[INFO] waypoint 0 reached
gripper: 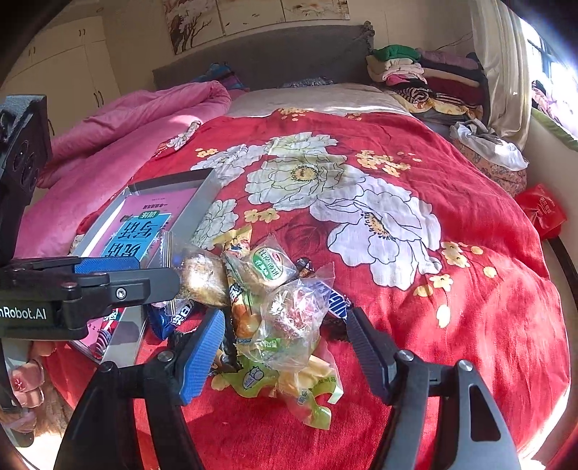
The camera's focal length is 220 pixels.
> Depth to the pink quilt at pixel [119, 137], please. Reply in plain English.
The camera is 22.5 inches from the pink quilt at pixel [119, 137].
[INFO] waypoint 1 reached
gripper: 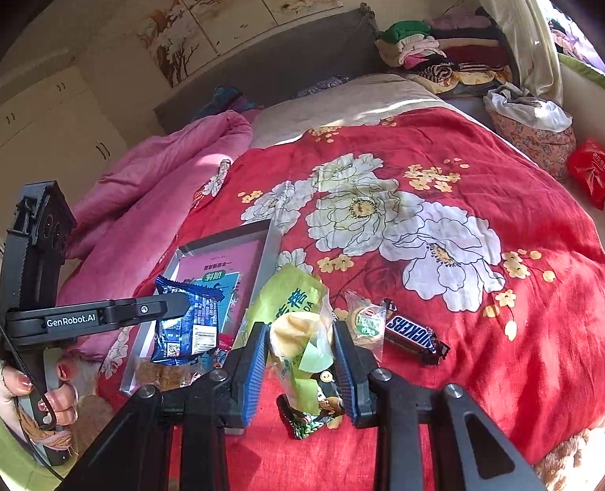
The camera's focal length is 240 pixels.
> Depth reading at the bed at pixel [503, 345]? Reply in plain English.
Maybe 5.5 inches.
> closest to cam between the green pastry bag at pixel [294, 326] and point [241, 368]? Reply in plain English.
The closer one is point [241, 368].
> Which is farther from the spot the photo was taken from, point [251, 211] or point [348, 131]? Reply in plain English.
Farther: point [348, 131]
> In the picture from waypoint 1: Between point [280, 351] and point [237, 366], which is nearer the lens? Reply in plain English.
I'd say point [237, 366].
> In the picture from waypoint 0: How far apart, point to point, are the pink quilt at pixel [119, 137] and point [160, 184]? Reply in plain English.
Straight line: 21.4 inches.
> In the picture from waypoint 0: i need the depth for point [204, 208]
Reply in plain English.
Close to 11.4 inches.
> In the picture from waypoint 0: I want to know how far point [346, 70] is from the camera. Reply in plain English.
Approximately 53.1 inches.
